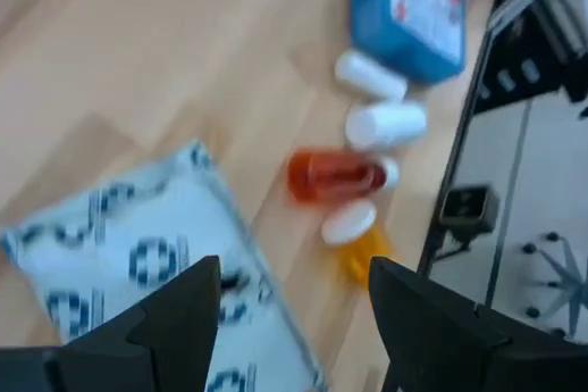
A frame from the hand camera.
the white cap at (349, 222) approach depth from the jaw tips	19 cm
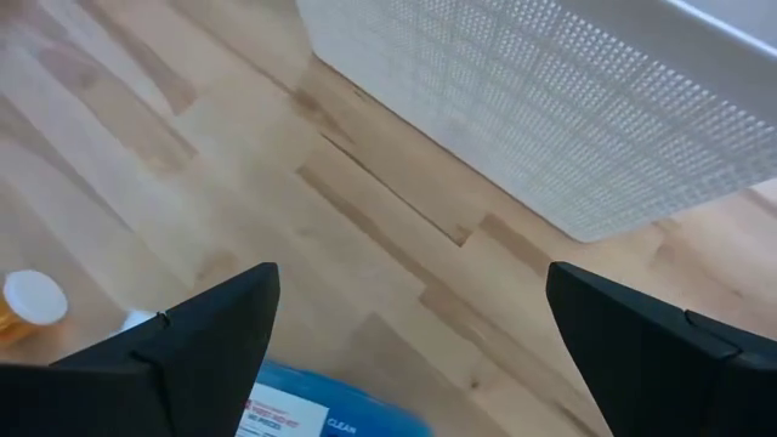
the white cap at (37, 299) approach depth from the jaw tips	15 cm
